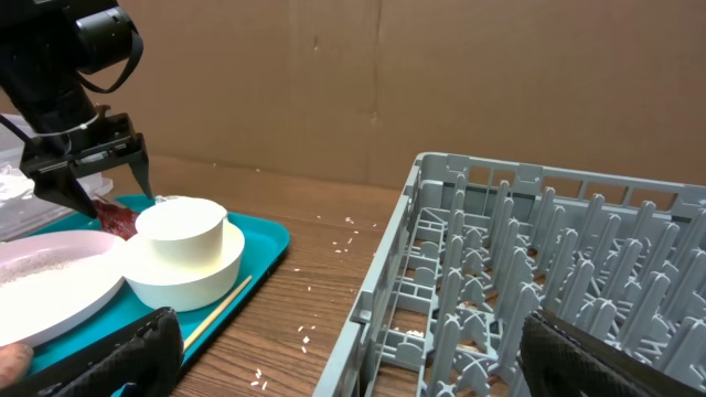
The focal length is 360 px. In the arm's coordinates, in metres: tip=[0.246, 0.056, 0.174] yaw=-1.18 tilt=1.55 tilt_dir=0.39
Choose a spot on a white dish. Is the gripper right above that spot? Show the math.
White dish: at (60, 275)
Where the gripper would land: below the image
Gap right in the image ≈ -0.304 m
Gap up in the image ≈ 0.230 m
Image right, in the arm's axes = (cos(yaw), sin(yaw)) = (cos(-1.18), sin(-1.18)) = (0.381, -0.925)
Image up, in the arm's axes = (-sin(yaw), cos(yaw)) = (0.925, 0.381)
Move = gap right × image right + gap up × image up = -0.304 × (0.381, -0.925) + 0.230 × (0.925, 0.381) = (0.097, 0.369) m
Goal = tip + move = (0.246, 0.056) + (0.097, 0.369) = (0.343, 0.425) m
Length of the move = √(0.097² + 0.369²) = 0.382 m
Lined up (within 0.02 m)? 0.382 ≥ 0.02, so no
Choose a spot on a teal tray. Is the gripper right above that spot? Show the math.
Teal tray: at (266, 233)
Where the gripper would land: below the image
Gap right in the image ≈ -0.107 m
Gap up in the image ≈ 0.337 m
Image right, in the arm's axes = (cos(yaw), sin(yaw)) = (cos(-1.18), sin(-1.18)) = (0.381, -0.925)
Image up, in the arm's axes = (-sin(yaw), cos(yaw)) = (0.925, 0.381)
Move = gap right × image right + gap up × image up = -0.107 × (0.381, -0.925) + 0.337 × (0.925, 0.381) = (0.271, 0.227) m
Goal = tip + move = (0.246, 0.056) + (0.271, 0.227) = (0.517, 0.283) m
Length of the move = √(0.271² + 0.227²) = 0.354 m
Lined up (within 0.02 m)? 0.354 ≥ 0.02, so no
